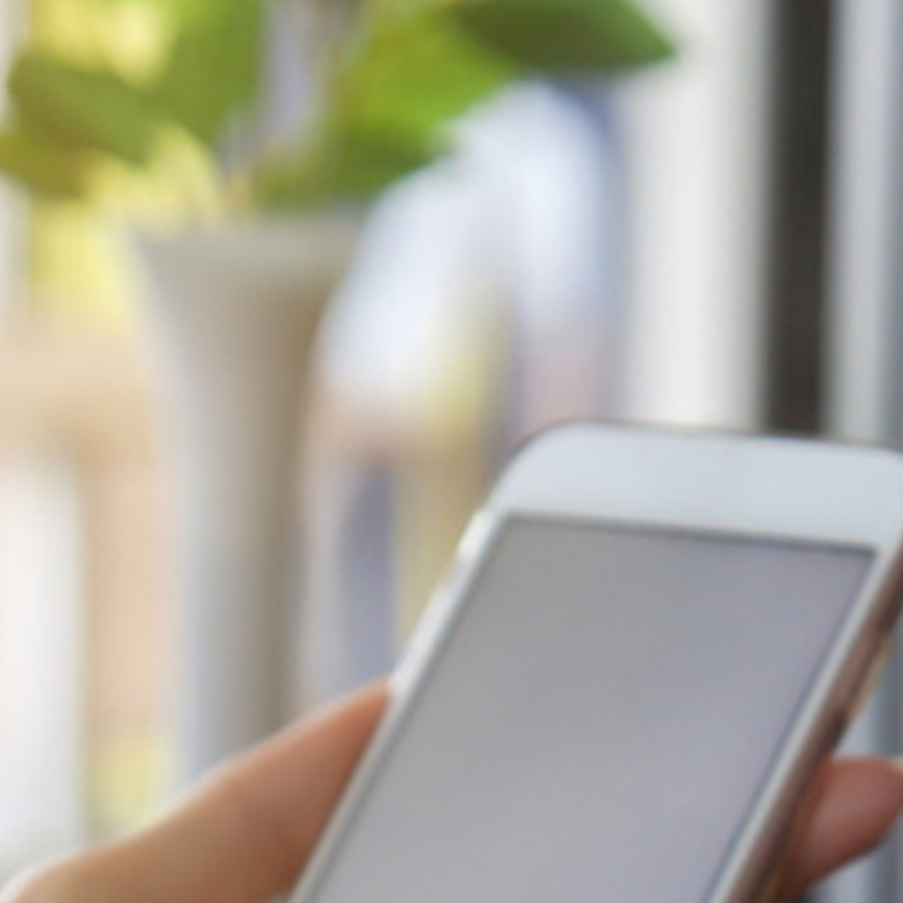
In this picture, how far from the camera is the white vase?
[A] 0.715 meters
[B] 1.278 meters
[C] 2.283 meters
[B]
What's the z-distance of the spot at pixel (x=775, y=103) from the camera?
[A] 1.577 meters
[B] 2.474 meters
[A]
How much distance separates the camera from the spot at pixel (x=551, y=796)?
[A] 0.735 meters
[B] 0.344 meters
[A]
